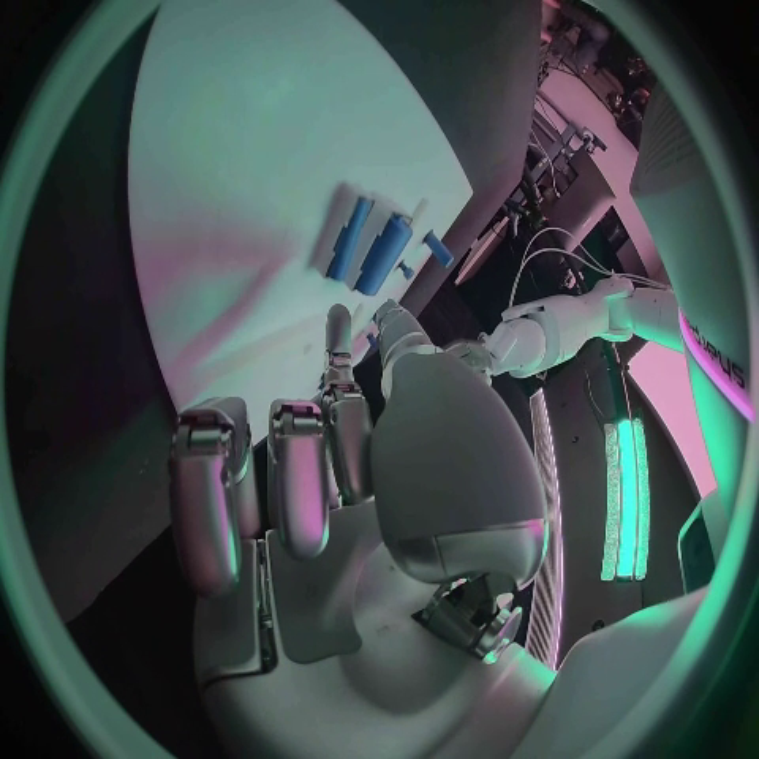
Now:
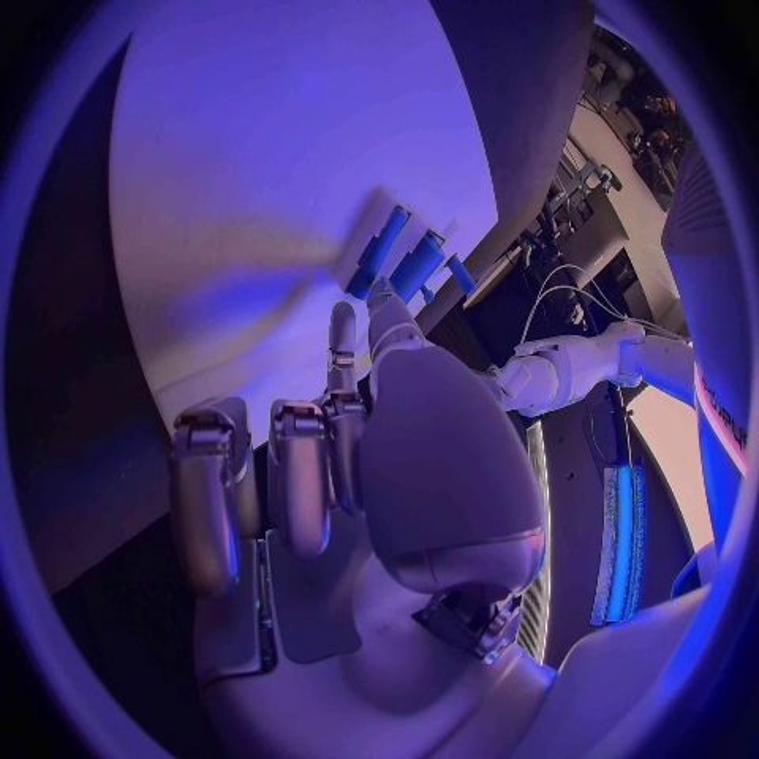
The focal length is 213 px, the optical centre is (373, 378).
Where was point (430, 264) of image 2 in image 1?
[400, 242]
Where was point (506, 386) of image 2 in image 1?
[494, 349]
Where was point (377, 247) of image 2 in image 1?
[348, 235]
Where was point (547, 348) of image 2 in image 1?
[534, 310]
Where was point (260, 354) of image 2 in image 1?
[256, 345]
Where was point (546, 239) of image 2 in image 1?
[530, 206]
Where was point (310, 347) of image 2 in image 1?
[301, 334]
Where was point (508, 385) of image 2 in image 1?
[495, 348]
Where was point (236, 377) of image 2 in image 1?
[237, 367]
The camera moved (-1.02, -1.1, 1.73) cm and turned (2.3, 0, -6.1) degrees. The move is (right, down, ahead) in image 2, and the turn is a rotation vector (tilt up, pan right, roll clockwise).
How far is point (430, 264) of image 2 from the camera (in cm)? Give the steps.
Match in image 1: (400, 242)
Lens distortion: too large to triangulate
Depth by eye ≈ 13.1 cm
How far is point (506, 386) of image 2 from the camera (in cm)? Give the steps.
Match in image 1: (494, 349)
Lens distortion: too large to triangulate
Depth by eye ≈ 29.0 cm
